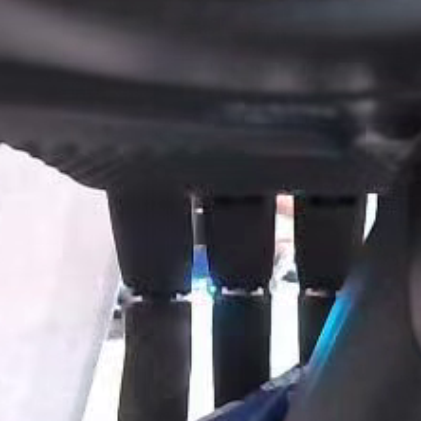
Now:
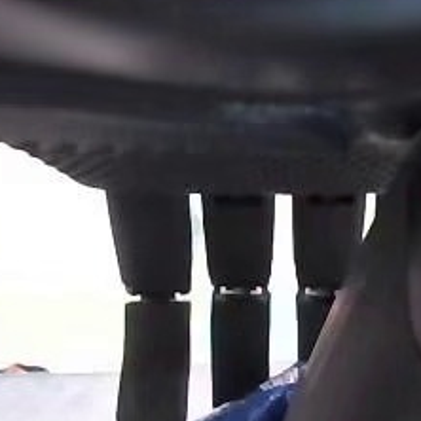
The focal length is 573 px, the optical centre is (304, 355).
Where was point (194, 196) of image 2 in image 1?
on the gripper
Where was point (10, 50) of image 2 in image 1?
on the gripper
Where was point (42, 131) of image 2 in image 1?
on the gripper
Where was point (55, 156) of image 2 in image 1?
on the gripper
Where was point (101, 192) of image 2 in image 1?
on the gripper
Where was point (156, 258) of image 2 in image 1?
on the gripper
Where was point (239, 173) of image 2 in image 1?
on the gripper
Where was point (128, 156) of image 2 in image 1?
on the gripper
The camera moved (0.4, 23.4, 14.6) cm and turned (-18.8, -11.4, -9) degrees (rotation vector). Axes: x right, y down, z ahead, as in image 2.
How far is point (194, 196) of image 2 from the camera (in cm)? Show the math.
Same point in image 1: it moves with the camera, so can't triangulate
Depth by eye ≈ 5.5 cm
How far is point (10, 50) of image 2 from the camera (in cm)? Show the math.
Same point in image 1: it moves with the camera, so can't triangulate
Depth by eye ≈ 4.5 cm
